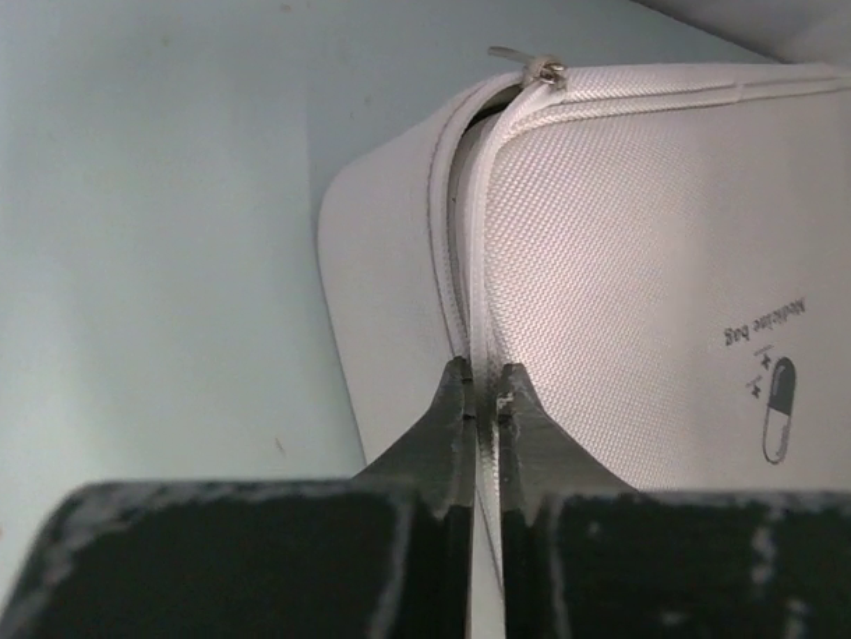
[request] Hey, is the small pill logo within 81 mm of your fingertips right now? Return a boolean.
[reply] false
